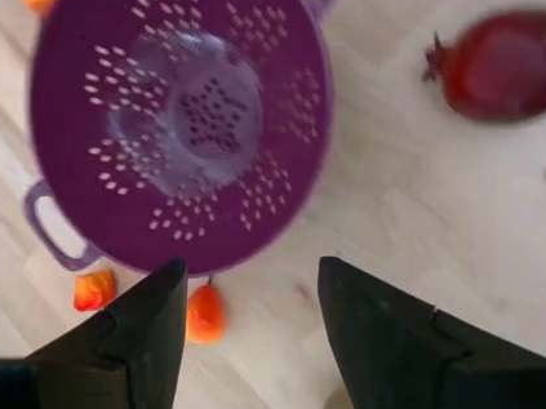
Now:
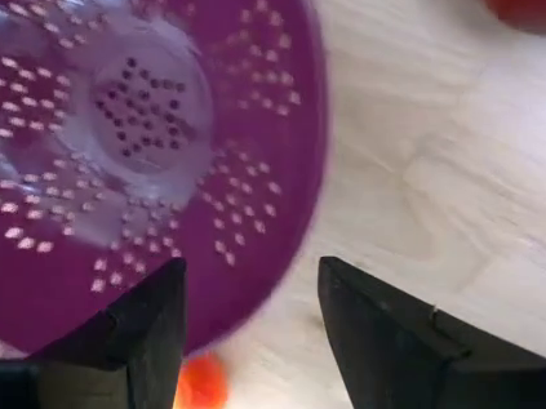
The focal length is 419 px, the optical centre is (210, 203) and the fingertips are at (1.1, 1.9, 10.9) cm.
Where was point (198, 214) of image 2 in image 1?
[232, 195]
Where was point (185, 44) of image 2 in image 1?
[254, 80]
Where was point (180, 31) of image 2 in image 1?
[253, 71]
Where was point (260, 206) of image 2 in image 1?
[276, 197]
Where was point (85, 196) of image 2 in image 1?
[157, 164]
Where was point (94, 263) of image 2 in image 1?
[154, 211]
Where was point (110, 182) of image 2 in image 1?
[176, 159]
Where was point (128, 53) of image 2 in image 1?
[213, 75]
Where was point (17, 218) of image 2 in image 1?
[109, 167]
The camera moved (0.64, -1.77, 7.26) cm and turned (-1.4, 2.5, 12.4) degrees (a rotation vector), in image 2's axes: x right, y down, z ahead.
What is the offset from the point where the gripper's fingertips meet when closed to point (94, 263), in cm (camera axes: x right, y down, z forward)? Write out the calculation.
Same point in image 1: (154, 211)
Lens distortion: small
Without the rotation = (154, 211) rotated by (1.4, -2.5, -12.4) degrees = (137, 215)
Parallax in y = 215 − 263 = -48 px
Pixels from centre = 215 − 203 = 12 px
Depth = (focal length × move down − pixels from centre × move ahead) ÷ parallax = (419 × (-1.77) − 12 × 7.26) ÷ (-48) = (-741.63 − 87.12) ÷ (-48) = -828.75 ÷ (-48) = 17.3 cm
Right of the camera = (x − centre x) × depth ÷ focal length = (94 − 210) × 17.3 ÷ 419 = -4.8 cm
Down from the camera = (y − centre y) × depth ÷ focal length = (263 − 203) × 17.3 ÷ 419 = 2.5 cm
Offset = (right, down, depth) − fingertips = (-4.8, 2.5, 17.3) − (1.1, 1.9, 10.9) = (-5.9, 0.6, 6.4) cm
Is that point where the fingertips would close? no
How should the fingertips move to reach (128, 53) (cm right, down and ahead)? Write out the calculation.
Same point in image 1: (213, 75)
Lens distortion: small
Without the rotation = (213, 75) rotated by (1.4, -2.5, -12.4) degrees = (166, 68)
Parallax in x = 166 − 128 = 38 px
Pixels from centre = 166 − 210 = -44 px
Depth = (focal length × move right − pixels from centre × move ahead) ÷ parallax = (419 × 0.64 − (-44) × 7.26) ÷ 38 = (268.16 − (-319.44)) ÷ 38 = 587.6 ÷ 38 = 15.5 cm
Right of the camera = (x − centre x) × depth ÷ focal length = (128 − 210) × 15.5 ÷ 419 = -3.0 cm
Down from the camera = (y − centre y) × depth ÷ focal length = (53 − 203) × 15.5 ÷ 419 = -5.5 cm
Offset = (right, down, depth) − fingertips = (-3.0, -5.5, 15.5) − (1.1, 1.9, 10.9) = (-4.1, -7.4, 4.6) cm
Is that point where the fingertips would close? no
